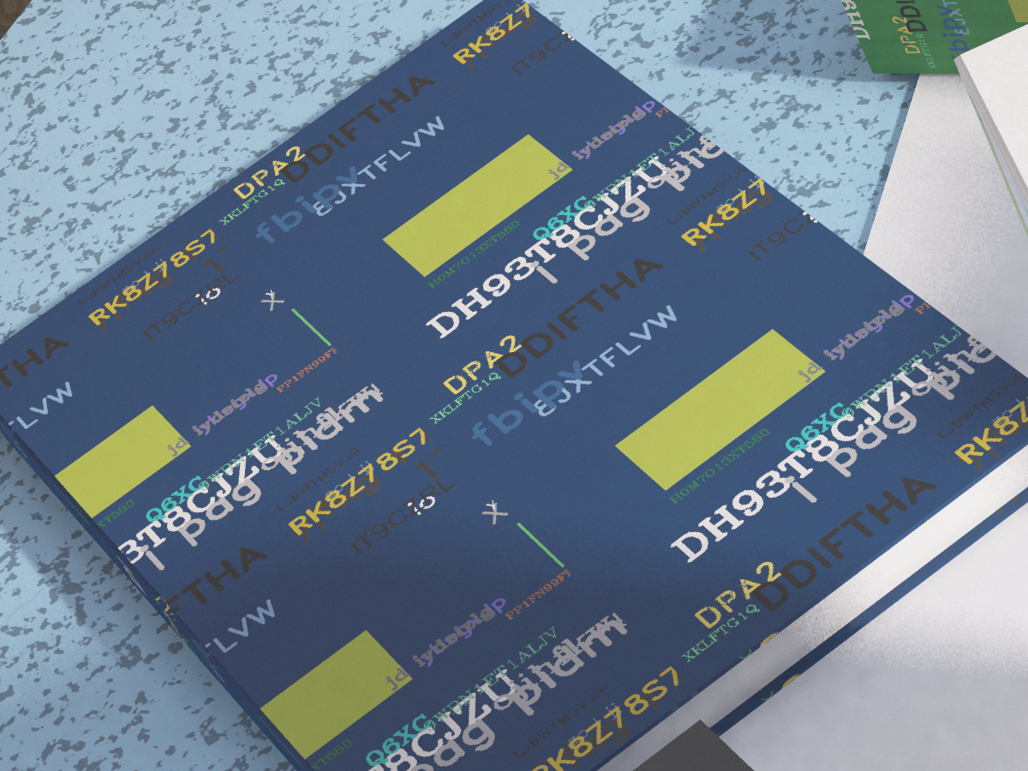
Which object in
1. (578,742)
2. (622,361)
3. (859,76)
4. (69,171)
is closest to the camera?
(578,742)

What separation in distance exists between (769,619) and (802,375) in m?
0.058

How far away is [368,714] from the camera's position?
2.369ft

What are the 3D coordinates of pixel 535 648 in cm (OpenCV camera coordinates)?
(0.4, 4.5, 71.8)

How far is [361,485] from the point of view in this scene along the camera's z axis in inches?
30.18

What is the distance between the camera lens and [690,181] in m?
0.793

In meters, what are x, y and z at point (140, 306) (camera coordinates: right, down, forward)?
(-0.074, -0.016, 0.832)

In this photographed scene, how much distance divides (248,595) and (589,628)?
0.074m

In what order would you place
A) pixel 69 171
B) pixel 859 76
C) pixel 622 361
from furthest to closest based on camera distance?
1. pixel 69 171
2. pixel 859 76
3. pixel 622 361

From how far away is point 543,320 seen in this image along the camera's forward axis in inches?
30.71

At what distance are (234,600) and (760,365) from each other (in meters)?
0.104

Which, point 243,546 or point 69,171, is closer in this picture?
point 243,546

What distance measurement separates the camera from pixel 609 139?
0.812 metres

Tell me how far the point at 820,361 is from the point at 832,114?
0.087 metres

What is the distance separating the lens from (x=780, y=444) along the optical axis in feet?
2.397

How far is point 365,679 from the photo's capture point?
729 mm

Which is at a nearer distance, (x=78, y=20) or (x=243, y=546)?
(x=243, y=546)

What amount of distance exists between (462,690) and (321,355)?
104 millimetres

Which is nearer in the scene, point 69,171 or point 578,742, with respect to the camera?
point 578,742

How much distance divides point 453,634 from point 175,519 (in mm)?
76

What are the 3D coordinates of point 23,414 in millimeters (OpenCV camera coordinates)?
(-96, 6, 822)

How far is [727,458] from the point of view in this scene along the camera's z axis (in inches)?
28.86

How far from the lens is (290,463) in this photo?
77.9 cm
